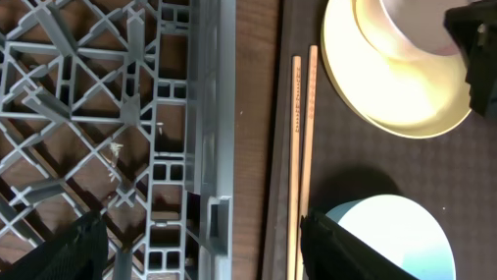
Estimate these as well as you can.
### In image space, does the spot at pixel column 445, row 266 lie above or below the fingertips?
below

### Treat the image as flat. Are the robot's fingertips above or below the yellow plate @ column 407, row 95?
below

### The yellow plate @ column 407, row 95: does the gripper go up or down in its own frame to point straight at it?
down

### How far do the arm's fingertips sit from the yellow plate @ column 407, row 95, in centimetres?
31.5

